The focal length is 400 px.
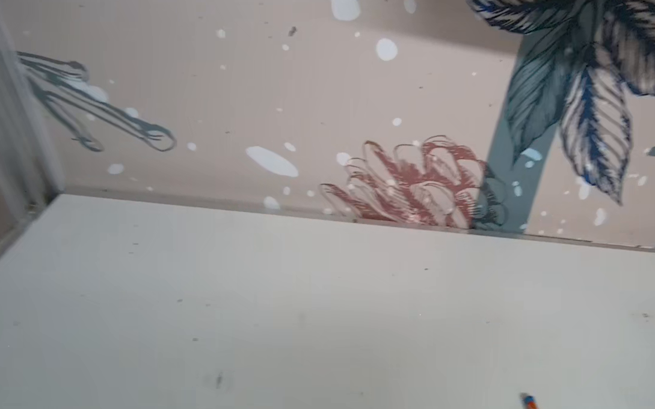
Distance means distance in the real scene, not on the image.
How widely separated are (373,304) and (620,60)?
1.309 feet

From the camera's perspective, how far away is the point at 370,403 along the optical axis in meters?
0.359

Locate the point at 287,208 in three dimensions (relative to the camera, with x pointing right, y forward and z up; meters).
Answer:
(-0.048, 0.590, -0.006)

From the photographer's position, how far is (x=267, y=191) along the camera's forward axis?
1.903ft

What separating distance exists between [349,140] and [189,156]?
19.9 cm

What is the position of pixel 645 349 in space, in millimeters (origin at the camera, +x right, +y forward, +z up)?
(364, 392, -158)

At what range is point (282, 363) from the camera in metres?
0.392

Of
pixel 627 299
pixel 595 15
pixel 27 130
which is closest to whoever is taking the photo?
pixel 595 15

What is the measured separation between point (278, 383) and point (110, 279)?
0.675 feet

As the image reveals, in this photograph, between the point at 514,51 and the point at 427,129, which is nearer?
the point at 514,51

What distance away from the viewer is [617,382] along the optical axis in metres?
0.363

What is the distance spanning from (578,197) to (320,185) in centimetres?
37.1

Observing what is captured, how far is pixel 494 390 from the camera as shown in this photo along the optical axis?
1.194ft

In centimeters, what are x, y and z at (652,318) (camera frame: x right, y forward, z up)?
(40.4, 42.5, -13.4)

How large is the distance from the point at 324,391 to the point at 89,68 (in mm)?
408

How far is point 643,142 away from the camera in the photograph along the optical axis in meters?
0.472

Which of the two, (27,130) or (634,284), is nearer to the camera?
(634,284)

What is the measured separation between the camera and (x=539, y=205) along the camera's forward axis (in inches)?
21.32

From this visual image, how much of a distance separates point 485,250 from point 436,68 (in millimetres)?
227

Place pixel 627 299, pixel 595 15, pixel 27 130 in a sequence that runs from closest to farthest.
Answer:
pixel 595 15
pixel 627 299
pixel 27 130

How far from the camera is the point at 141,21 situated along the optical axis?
1.574ft

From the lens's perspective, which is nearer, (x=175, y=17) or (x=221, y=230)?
(x=175, y=17)

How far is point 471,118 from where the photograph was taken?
1.609 feet
